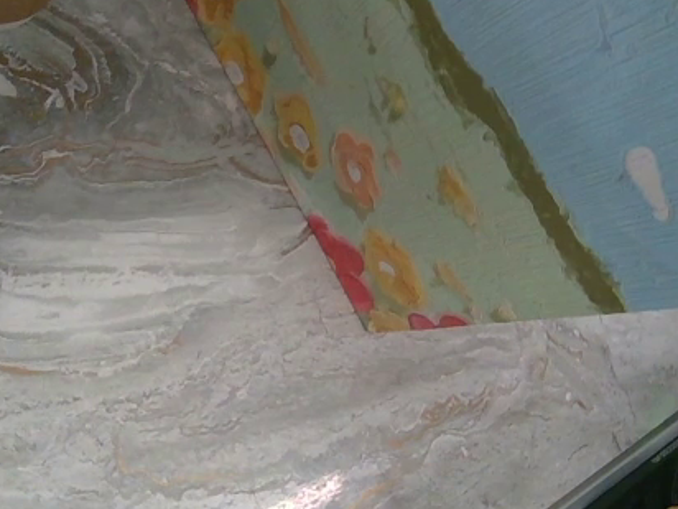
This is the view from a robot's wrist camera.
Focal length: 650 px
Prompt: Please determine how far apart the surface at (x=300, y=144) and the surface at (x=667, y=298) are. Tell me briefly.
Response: 16.5 centimeters or so.

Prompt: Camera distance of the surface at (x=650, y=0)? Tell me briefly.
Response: The depth is 15.6 centimeters.

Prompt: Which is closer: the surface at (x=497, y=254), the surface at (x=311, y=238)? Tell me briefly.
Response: Closer: the surface at (x=497, y=254)

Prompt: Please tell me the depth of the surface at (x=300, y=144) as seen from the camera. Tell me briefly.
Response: Looks like 29.3 centimeters.

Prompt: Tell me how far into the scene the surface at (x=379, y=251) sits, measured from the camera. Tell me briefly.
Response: It's about 28.7 centimeters away.

